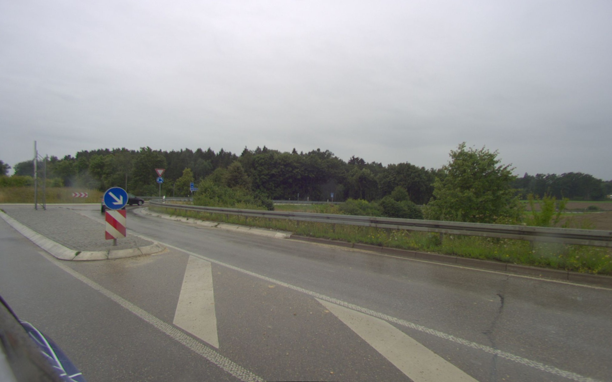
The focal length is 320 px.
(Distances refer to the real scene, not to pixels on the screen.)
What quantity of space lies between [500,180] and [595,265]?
667cm

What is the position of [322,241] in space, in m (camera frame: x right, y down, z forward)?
(0.71, 1.67, 10.54)

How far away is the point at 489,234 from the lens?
7.35 m

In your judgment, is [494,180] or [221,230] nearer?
[494,180]

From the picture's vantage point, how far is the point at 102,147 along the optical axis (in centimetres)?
815

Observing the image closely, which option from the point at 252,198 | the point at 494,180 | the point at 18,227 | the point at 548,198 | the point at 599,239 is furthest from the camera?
the point at 252,198

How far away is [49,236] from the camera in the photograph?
1093cm

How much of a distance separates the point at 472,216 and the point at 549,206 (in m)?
3.55

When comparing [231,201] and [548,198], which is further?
[231,201]

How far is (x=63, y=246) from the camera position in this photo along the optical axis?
29.0 ft

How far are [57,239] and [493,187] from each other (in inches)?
615

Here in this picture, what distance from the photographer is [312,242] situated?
10824 mm

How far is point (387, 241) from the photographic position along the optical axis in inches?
357

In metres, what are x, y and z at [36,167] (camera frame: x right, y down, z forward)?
(-19.60, -1.63, 23.57)

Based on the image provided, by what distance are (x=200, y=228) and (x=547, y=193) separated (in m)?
14.0

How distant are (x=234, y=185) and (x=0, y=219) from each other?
84.2ft

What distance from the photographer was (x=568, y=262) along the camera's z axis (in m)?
6.18

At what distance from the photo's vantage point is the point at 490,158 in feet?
41.7

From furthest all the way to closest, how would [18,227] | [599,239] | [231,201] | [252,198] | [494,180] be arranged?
[252,198]
[231,201]
[18,227]
[494,180]
[599,239]

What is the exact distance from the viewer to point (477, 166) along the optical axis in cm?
1228

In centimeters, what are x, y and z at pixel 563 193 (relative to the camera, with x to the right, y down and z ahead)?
(715, 9, 867)

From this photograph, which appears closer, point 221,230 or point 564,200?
point 564,200

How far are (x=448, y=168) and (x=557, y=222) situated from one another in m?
4.65
